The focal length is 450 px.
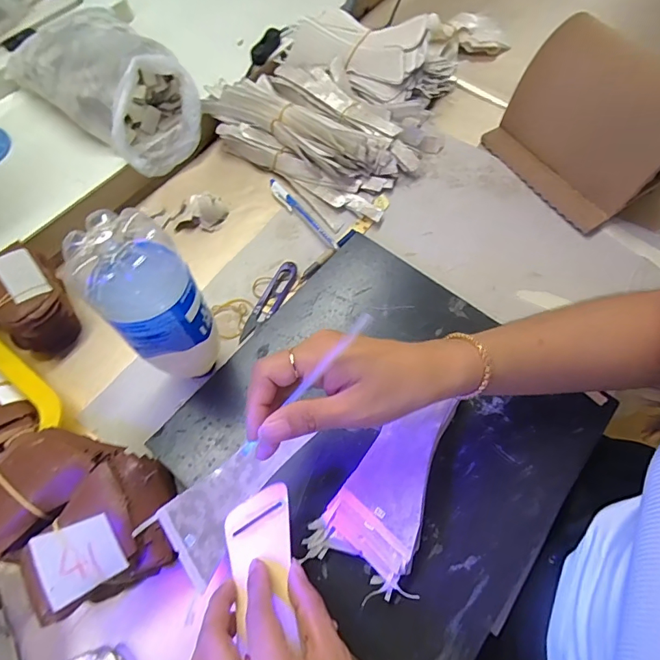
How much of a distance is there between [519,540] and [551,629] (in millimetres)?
70

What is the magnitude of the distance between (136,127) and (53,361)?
28.7cm

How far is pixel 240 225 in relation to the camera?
1.720ft

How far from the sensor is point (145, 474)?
333 millimetres

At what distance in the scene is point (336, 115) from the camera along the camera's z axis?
0.551m

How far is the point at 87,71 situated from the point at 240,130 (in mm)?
168

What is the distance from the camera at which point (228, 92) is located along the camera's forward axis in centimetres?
54.8

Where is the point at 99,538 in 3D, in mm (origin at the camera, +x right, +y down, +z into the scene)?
(-155, 140, 299)

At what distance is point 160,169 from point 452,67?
1.354ft

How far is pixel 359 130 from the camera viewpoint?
54.0 centimetres

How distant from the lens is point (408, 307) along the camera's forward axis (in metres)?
0.447

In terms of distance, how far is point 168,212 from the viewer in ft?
1.723

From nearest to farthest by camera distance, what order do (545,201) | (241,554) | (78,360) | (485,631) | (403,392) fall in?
(403,392)
(241,554)
(485,631)
(78,360)
(545,201)

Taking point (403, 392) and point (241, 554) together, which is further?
point (241, 554)

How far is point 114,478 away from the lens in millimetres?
319

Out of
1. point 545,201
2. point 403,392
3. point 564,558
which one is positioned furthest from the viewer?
point 545,201

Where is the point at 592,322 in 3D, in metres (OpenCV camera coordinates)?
(0.190, -0.005, 0.323)

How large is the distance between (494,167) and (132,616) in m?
0.600

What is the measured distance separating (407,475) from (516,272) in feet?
0.876

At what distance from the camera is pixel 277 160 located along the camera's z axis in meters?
0.535

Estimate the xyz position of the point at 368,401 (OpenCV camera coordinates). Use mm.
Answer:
(22, 41, 260)

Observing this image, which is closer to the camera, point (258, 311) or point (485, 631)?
point (485, 631)

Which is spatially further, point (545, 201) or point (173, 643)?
point (545, 201)
